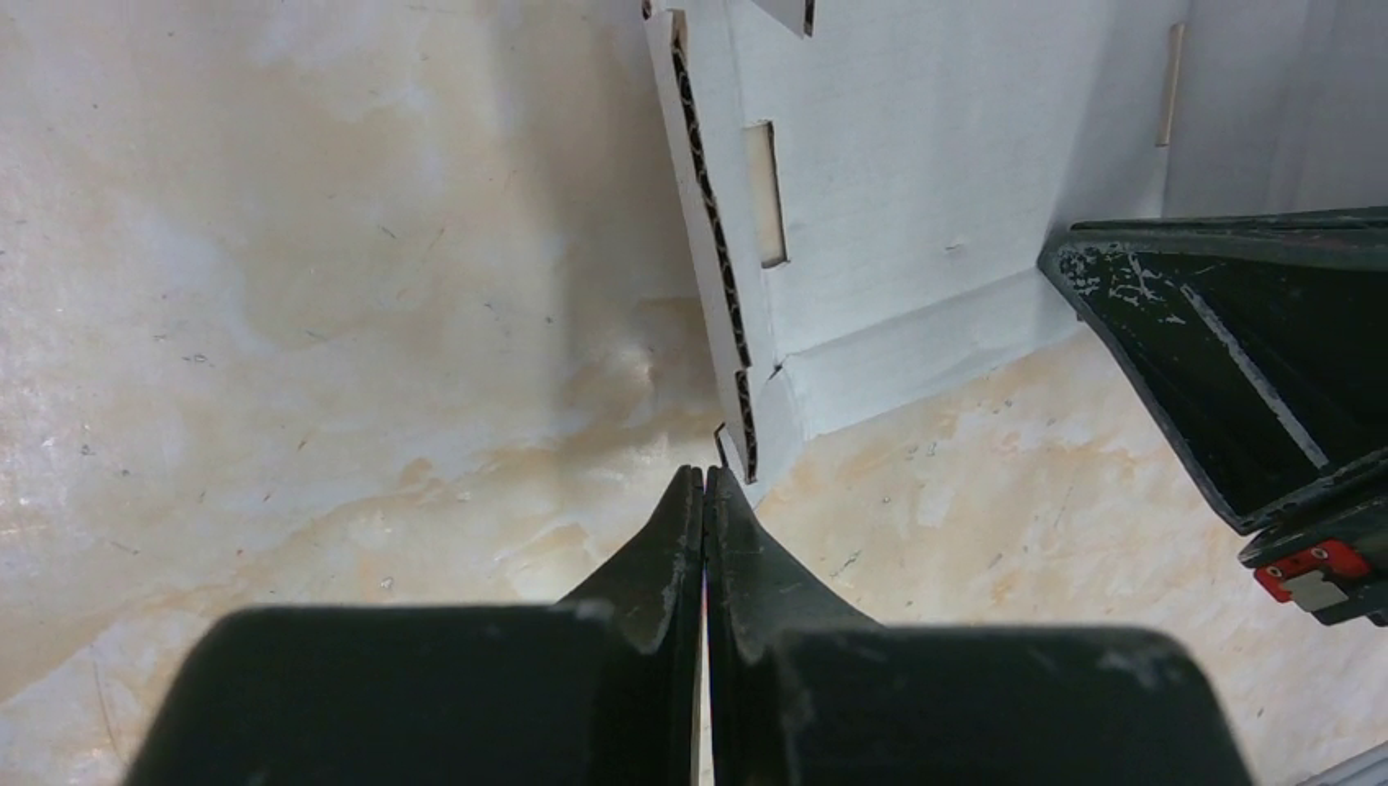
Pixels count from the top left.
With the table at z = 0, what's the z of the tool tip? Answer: The drop is 0.018 m.
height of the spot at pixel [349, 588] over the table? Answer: It's 0.000 m up.
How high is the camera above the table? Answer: The camera is at 0.137 m.
